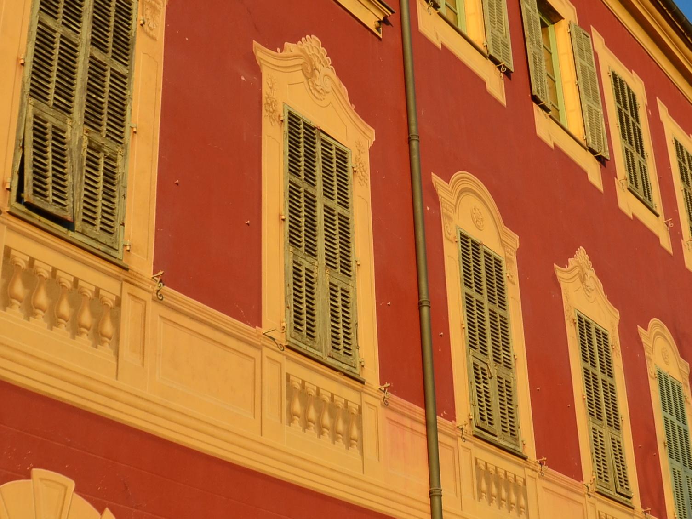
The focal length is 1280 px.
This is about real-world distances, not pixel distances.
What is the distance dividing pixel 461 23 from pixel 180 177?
6.29 metres

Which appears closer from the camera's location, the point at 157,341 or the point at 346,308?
the point at 157,341

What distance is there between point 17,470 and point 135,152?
2.36 m

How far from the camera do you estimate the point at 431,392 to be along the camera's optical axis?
1054cm

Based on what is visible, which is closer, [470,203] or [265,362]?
[265,362]

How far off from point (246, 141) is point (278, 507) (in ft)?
8.87

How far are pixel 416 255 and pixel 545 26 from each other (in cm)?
659

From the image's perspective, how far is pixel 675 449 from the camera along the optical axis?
1554 cm

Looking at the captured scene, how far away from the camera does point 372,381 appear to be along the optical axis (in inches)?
398

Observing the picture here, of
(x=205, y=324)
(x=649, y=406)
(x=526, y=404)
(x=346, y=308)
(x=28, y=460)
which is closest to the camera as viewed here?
(x=28, y=460)

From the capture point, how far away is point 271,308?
9207 millimetres

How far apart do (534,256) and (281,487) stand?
18.2 ft

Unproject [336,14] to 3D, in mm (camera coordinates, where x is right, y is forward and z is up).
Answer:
(-81, 11380, 2199)

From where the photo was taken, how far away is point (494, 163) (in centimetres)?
1338

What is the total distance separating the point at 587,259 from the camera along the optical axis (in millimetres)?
14757

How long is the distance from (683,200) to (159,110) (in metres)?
12.4

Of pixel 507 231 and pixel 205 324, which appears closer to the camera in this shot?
pixel 205 324

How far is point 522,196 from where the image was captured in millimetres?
13742

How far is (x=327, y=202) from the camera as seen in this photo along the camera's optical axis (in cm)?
1033

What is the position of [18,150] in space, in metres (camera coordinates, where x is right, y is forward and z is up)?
(-1.92, 7.54, 0.64)

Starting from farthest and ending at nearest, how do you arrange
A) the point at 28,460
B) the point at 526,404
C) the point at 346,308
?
the point at 526,404, the point at 346,308, the point at 28,460

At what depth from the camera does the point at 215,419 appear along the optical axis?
8383mm

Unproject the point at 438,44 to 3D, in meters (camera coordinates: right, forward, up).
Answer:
(0.96, 13.08, 2.23)
